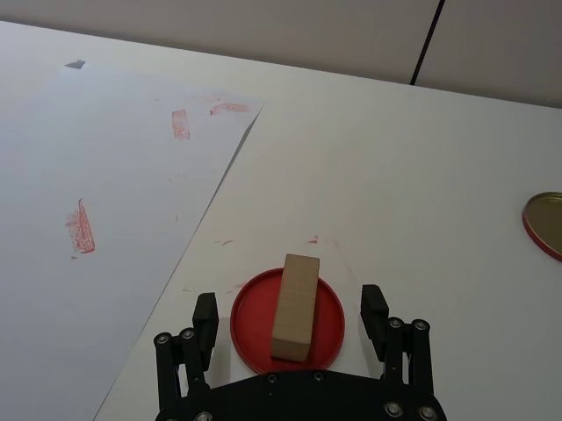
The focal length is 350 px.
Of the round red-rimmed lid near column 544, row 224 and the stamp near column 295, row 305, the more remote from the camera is the round red-rimmed lid.
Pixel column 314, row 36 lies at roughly thirty-five centimetres from the camera.
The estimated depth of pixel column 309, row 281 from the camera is seventeen centimetres.
